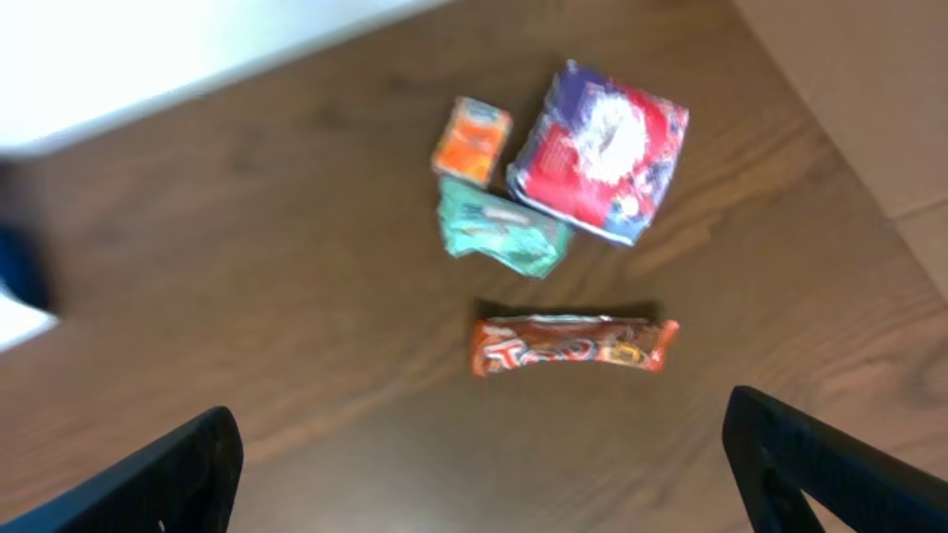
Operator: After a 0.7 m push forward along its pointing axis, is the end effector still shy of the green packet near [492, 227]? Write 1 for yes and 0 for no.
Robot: 0
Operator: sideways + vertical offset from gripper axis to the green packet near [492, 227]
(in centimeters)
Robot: right 1.7 cm, down 7.3 cm
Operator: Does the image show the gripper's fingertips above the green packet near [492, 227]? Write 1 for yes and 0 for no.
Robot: 0
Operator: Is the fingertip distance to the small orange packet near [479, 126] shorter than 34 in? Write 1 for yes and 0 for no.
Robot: 1
